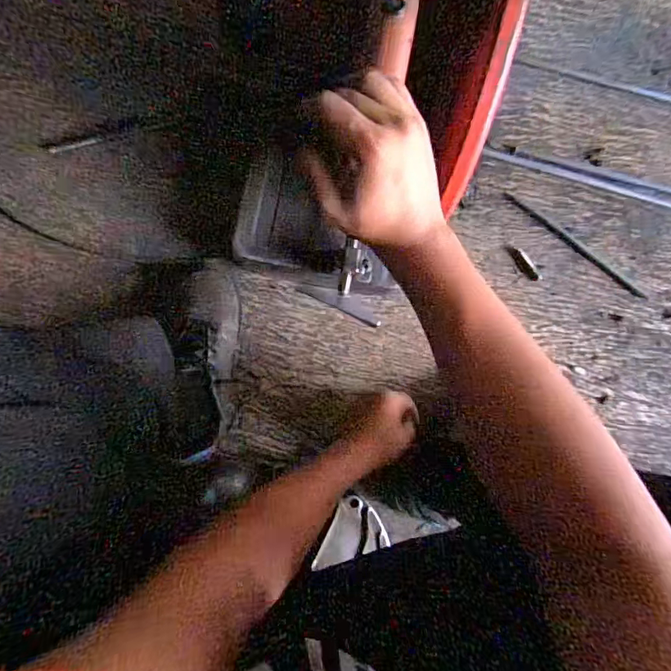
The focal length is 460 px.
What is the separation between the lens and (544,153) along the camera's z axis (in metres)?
0.738

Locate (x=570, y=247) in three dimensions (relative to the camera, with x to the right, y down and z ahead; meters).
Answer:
(0.391, -0.147, 0.739)

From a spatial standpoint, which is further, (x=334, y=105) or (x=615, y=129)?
(x=615, y=129)

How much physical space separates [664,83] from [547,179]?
306 mm

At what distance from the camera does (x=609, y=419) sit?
2.459ft

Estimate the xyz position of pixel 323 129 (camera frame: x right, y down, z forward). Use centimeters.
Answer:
(-0.7, -12.3, 26.4)

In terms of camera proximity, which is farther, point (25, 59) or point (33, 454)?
point (25, 59)

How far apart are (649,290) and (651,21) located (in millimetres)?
490

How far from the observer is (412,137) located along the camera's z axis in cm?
26.9

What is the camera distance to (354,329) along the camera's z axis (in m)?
0.717

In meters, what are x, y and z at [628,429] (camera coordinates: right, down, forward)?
(0.484, 0.153, 0.751)

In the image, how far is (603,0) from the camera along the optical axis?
2.480 feet

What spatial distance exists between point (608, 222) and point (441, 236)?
59.2 centimetres

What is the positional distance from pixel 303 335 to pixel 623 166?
0.618 m

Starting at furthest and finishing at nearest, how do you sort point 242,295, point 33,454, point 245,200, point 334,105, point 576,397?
point 242,295 → point 245,200 → point 33,454 → point 576,397 → point 334,105

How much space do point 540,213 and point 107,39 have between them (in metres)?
0.718

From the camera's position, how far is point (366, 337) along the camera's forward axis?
718 mm

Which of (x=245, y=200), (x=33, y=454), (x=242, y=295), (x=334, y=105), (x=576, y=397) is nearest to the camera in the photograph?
(x=334, y=105)

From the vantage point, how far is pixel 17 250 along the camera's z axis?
0.678 metres

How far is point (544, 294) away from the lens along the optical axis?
2.439 ft

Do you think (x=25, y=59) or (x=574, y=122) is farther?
(x=574, y=122)

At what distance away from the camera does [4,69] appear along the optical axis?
640 millimetres

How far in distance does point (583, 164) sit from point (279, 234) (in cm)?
52.6
